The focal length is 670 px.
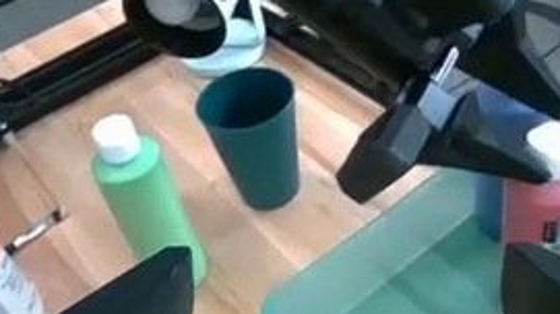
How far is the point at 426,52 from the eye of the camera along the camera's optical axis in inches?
13.55

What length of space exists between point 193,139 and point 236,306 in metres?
0.220

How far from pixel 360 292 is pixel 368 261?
0.095 ft

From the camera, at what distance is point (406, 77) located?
35.1 cm

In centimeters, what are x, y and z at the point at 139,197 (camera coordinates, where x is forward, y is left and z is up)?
(46.9, 9.7, -2.8)

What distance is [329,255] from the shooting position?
0.460m

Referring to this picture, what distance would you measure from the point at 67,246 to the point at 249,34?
319mm

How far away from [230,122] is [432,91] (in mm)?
279

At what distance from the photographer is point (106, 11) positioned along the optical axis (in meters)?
0.923

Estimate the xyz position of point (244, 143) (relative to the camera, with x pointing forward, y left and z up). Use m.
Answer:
(0.530, 0.027, 0.011)

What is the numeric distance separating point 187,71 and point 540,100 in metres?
0.480

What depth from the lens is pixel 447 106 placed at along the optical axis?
13.25 inches

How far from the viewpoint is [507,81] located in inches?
15.33

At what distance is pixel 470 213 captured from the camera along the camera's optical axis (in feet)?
1.803

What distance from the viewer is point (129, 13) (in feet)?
2.247

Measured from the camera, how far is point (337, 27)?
1.144 ft

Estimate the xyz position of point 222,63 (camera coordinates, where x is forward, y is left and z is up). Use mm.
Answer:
(756, 65, 106)
